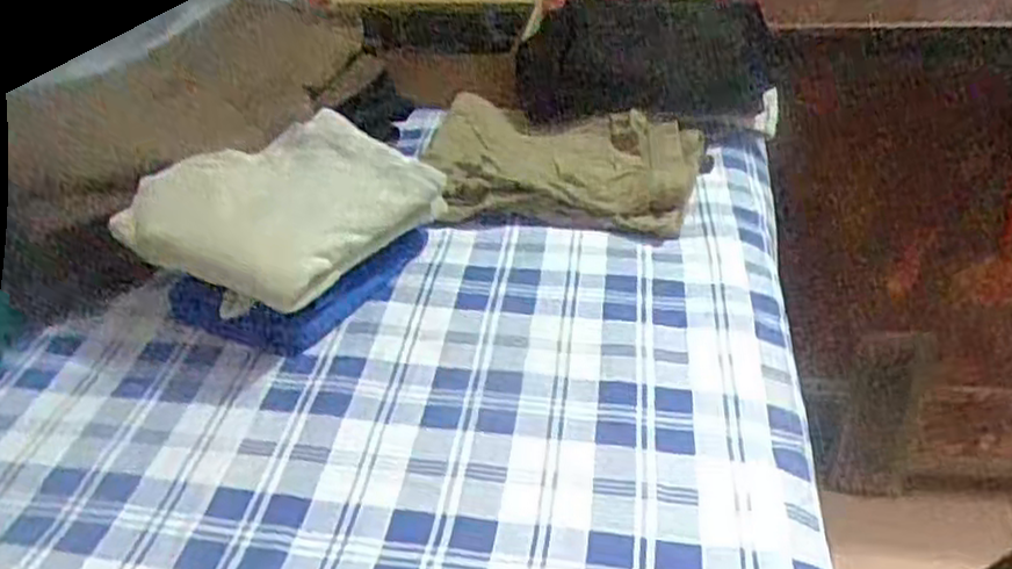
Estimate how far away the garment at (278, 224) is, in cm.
85.3
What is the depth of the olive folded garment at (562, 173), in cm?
105.3
